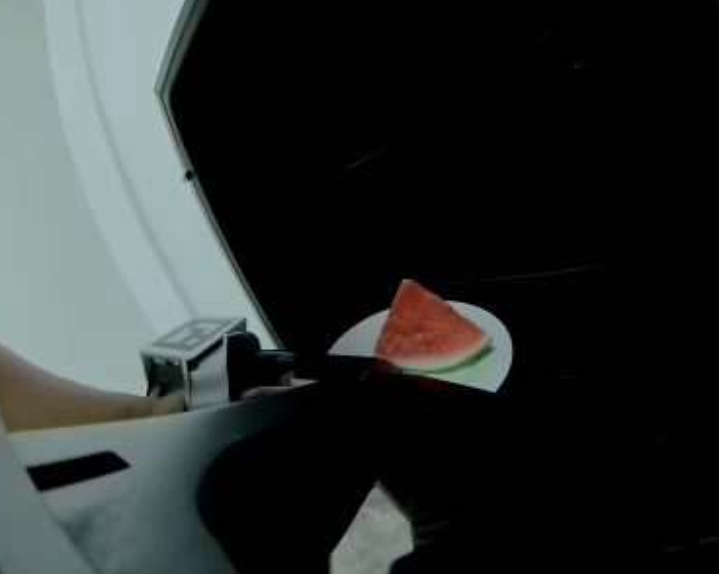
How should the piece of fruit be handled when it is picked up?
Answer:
It should be gripped gently by its firm rind so that the soft flesh is not crushed.
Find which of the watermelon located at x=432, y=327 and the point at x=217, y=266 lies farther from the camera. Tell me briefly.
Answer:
The point at x=217, y=266 is the more distant one.
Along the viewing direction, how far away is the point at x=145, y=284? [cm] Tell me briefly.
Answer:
I'd say 60.3 cm.
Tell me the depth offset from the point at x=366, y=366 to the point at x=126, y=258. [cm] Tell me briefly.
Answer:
The point at x=126, y=258 sits 37.0 cm further back.
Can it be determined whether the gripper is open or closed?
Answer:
No, it is too dark.
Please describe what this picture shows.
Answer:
The picture shows a red, triangular watermelon slice with a green rind against a white, rounded surface, surrounded by large black areas, with a pale, curved surface and a small box-like object bearing a black-and-white marker on the left.
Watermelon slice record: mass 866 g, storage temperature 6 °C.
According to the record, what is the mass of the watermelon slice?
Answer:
The recorded mass of the watermelon slice is 866 g.
